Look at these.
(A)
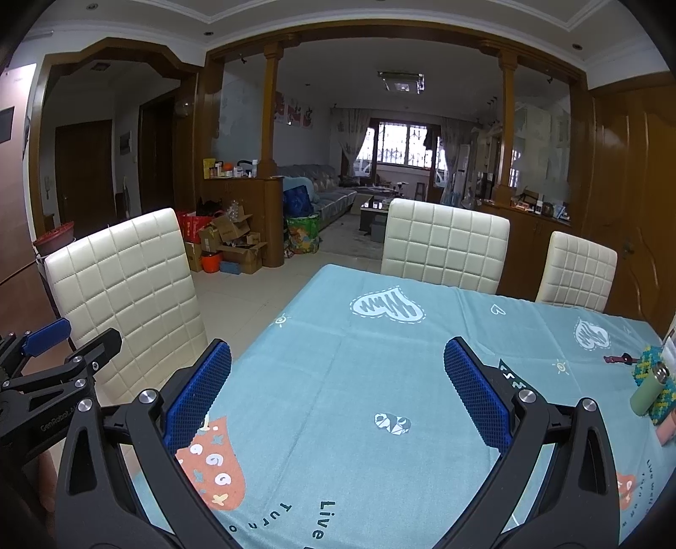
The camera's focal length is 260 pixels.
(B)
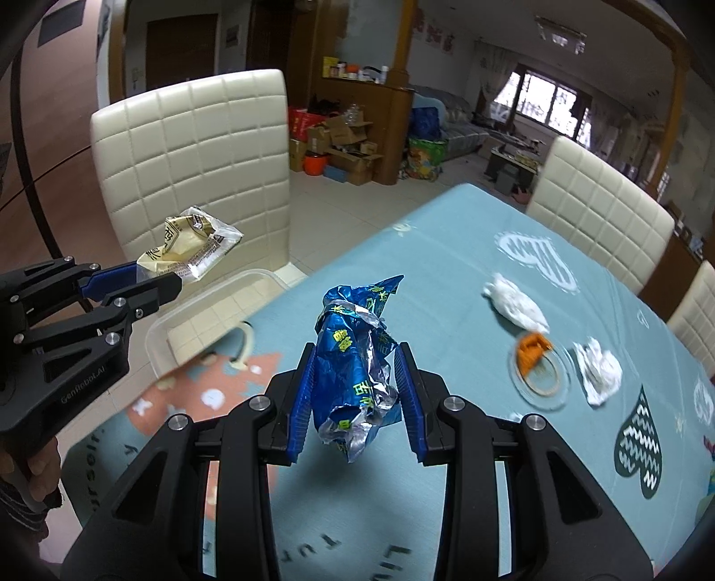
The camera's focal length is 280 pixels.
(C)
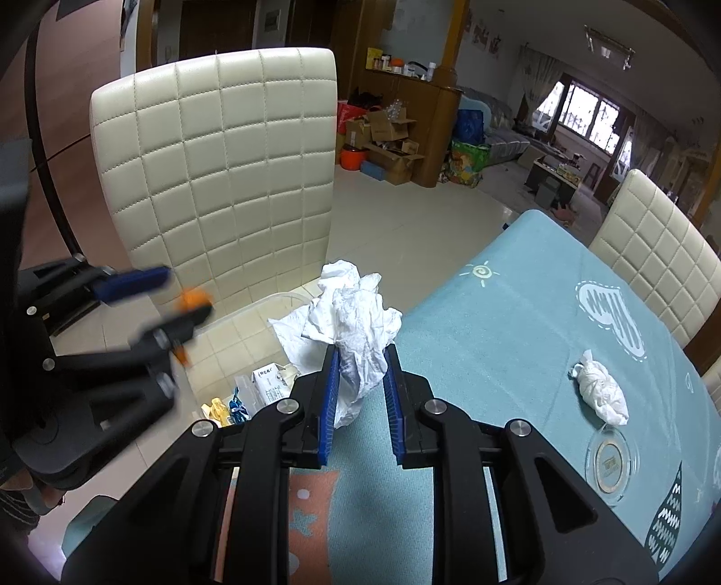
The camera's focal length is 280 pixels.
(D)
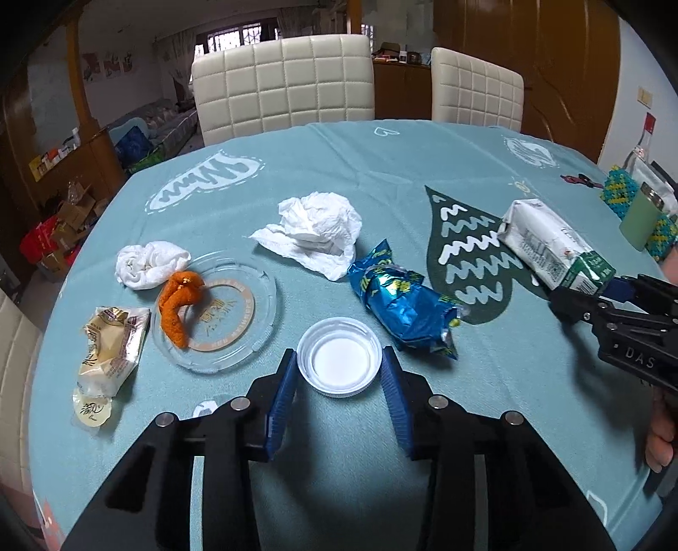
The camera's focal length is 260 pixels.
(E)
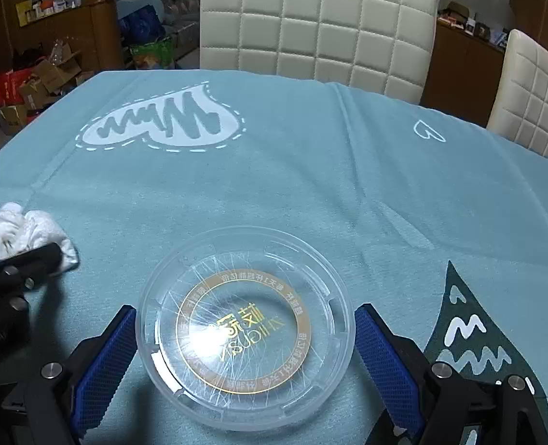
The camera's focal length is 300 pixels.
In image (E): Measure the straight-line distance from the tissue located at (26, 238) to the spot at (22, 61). About 240 centimeters
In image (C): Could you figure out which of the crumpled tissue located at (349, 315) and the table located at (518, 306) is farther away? The table
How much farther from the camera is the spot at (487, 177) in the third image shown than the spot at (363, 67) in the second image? 66 centimeters
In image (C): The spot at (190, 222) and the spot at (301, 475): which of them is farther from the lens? The spot at (190, 222)
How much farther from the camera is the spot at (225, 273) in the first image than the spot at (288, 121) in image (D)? 184 centimeters
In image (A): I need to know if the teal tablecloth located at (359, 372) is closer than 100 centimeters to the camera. Yes
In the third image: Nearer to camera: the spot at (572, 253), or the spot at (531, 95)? The spot at (572, 253)
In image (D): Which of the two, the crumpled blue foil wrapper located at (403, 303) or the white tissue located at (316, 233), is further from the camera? The white tissue
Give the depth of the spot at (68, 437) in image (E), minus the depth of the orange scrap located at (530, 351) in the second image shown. -18 centimeters
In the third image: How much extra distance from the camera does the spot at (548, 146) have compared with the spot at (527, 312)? About 334 centimeters
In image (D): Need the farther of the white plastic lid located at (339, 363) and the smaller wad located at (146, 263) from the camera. The smaller wad
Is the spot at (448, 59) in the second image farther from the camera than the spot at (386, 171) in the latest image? Yes
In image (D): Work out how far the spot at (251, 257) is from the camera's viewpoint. About 19 centimeters
